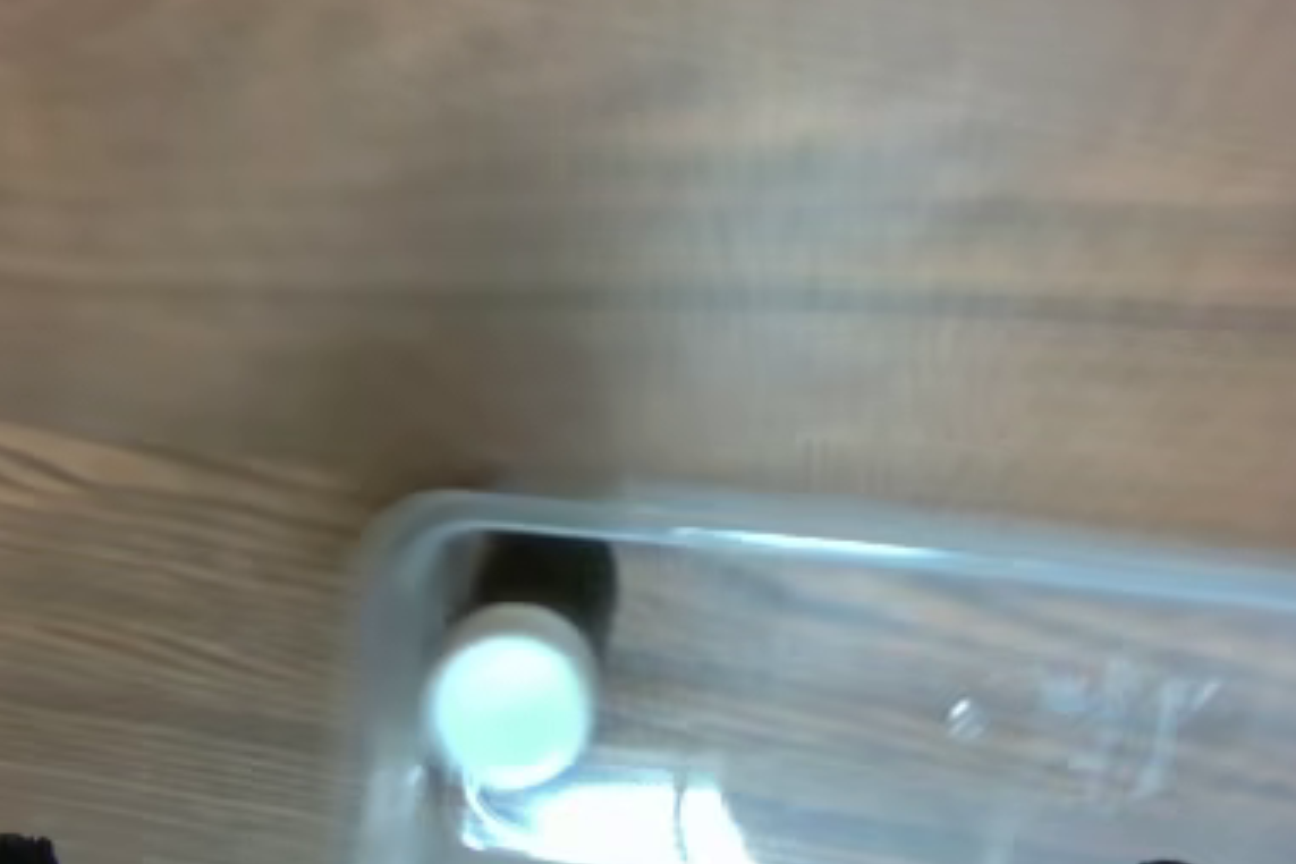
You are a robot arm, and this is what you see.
Report the depth value at the white cap located at (515, 671).
Answer:
7.6 inches
Before the grasp: does the white cap located at (515, 671) fit within a 1.7 inches grip aperture?
Answer:
yep
